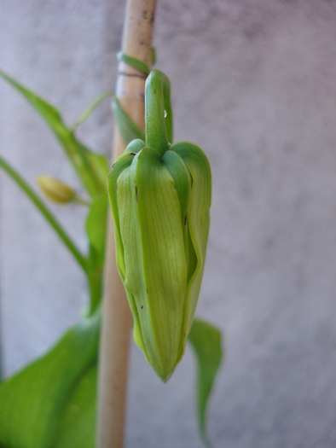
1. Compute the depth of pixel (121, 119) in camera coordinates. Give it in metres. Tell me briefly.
The range from the camera to pixel (121, 119) is 0.117 metres.
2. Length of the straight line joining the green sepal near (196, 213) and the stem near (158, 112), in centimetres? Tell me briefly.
The distance from the green sepal near (196, 213) to the stem near (158, 112) is 2.1 centimetres.
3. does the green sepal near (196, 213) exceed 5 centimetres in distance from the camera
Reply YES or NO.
YES.
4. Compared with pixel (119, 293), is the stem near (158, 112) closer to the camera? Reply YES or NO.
YES.
